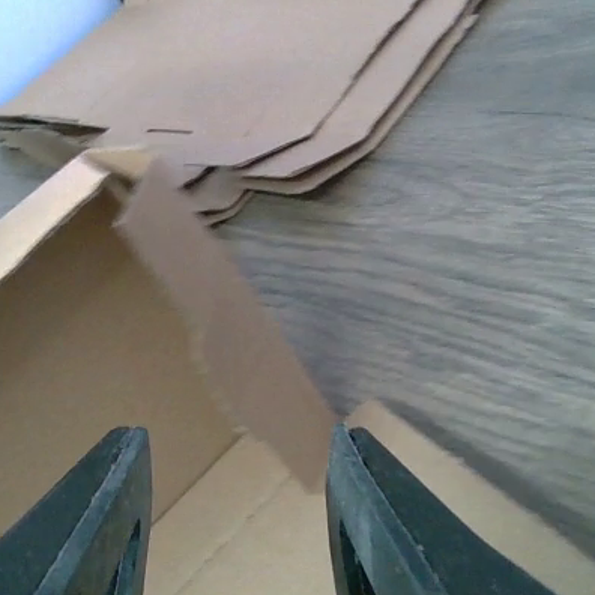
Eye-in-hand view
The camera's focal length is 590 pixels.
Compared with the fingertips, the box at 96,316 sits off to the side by 4cm to the left.
